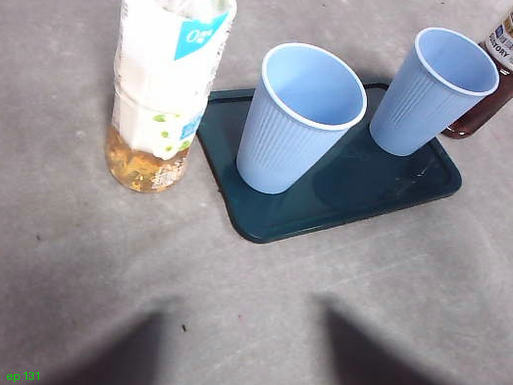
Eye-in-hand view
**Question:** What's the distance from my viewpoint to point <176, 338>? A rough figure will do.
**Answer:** 311 millimeters

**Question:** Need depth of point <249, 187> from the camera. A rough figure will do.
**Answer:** 394 millimeters

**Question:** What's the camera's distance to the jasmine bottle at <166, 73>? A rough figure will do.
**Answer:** 257 millimeters

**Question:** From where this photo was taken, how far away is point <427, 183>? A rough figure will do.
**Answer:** 469 millimeters

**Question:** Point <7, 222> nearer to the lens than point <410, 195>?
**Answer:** yes

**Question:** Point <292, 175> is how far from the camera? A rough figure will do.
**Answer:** 371 millimeters

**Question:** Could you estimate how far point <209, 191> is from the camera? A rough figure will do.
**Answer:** 384 millimeters

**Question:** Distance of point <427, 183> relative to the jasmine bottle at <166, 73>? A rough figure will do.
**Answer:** 319 millimeters

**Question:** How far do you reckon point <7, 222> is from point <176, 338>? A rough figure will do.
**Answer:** 147 millimeters

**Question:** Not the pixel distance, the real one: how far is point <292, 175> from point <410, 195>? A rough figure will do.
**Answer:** 149 millimeters

